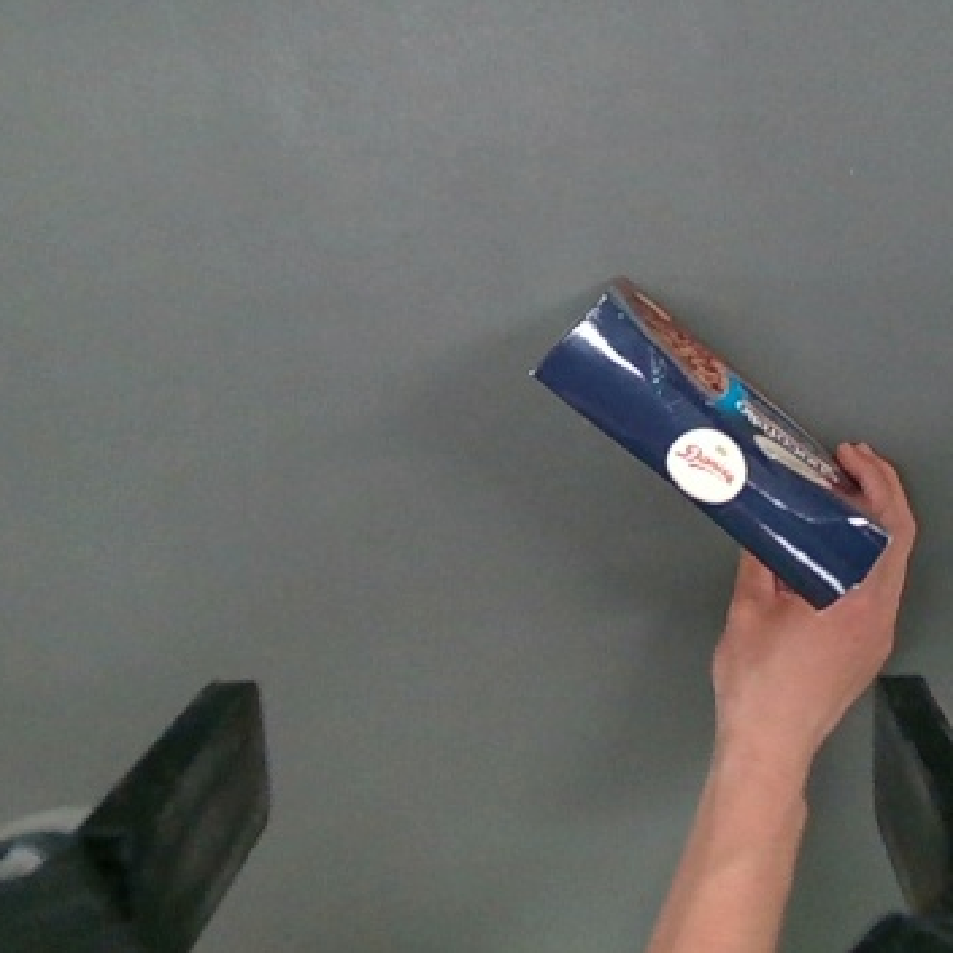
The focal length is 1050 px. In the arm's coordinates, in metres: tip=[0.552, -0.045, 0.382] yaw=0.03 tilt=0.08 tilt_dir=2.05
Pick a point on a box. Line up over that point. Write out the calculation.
Box: pixel (662, 395)
Going straight down, the gripper lands at: (624, 421)
Error right in the picture ~ 0.014 m
Error up in the picture ~ 0.010 m
Picture right, in the arm's axes = (cos(yaw), sin(yaw)) = (cos(0.03), sin(0.03)) = (1.000, 0.030)
Picture up, in the arm's axes = (-sin(yaw), cos(yaw)) = (-0.030, 1.000)
Move = error right * picture right + error up * picture up = 0.014 * (1.000, 0.030) + 0.010 * (-0.030, 1.000) = (0.014, 0.010) m
New position = tip + move = (0.552, -0.045) + (0.014, 0.010) = (0.566, -0.035) m
Distance to move = sqrt(0.014**2 + 0.010**2) = 0.017 m
Lined up before moving (within 0.02 m)? 0.017 < 0.02, so yes
